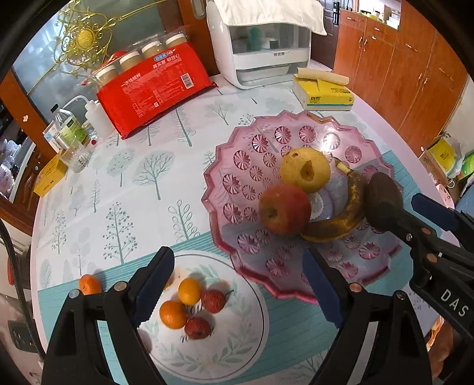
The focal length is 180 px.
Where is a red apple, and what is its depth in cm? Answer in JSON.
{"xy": [283, 206], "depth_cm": 19.4}
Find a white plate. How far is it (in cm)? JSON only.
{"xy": [222, 356], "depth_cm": 17.5}
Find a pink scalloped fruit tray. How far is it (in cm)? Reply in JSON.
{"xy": [246, 165], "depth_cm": 26.1}
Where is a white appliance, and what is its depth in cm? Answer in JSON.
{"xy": [264, 54], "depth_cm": 32.6}
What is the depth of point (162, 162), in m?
0.335
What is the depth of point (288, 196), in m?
0.197
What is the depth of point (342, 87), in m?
0.325
